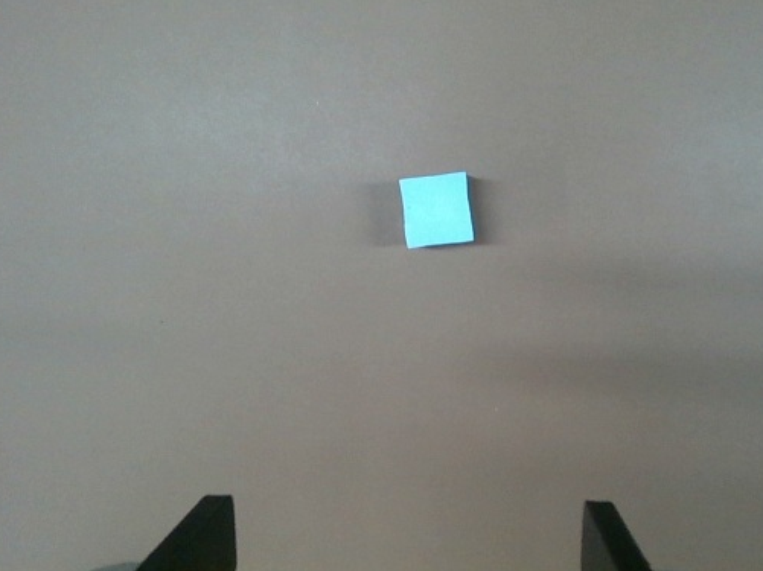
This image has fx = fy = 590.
### I need the distance between the fingertips and the blue block at pixel x=437, y=212. Measure in millimetres. A rough figure will do. Leave out the unit.
379

